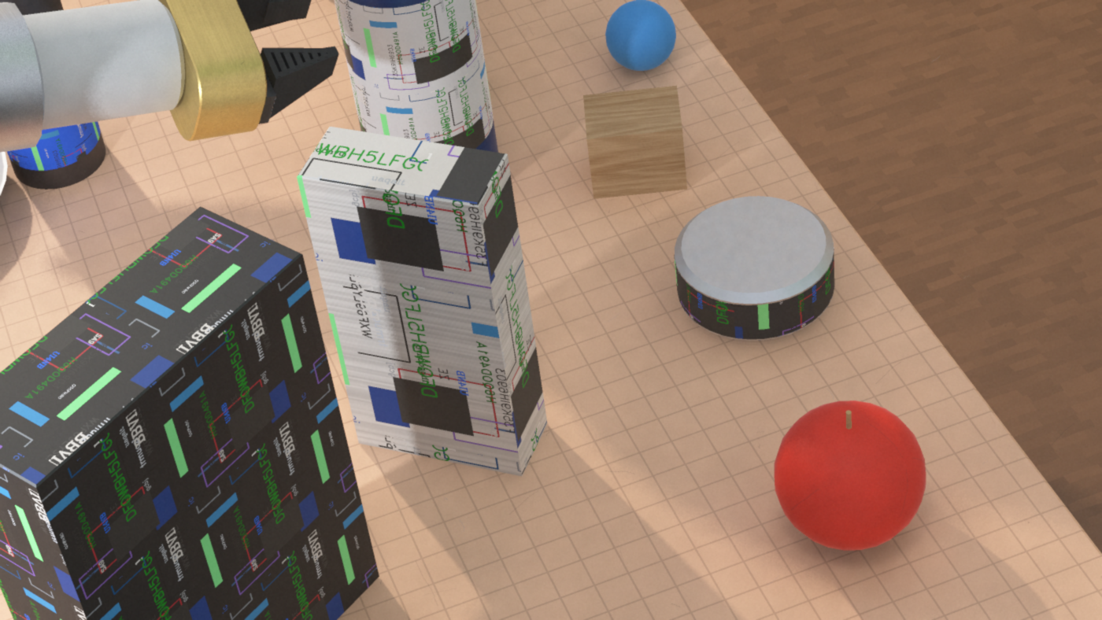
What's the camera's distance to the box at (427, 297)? approximately 108cm
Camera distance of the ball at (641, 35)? approximately 136cm
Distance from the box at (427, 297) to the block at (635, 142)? approximately 24cm
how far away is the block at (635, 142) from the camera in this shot approximately 128cm
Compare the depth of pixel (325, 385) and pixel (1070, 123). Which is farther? pixel (1070, 123)
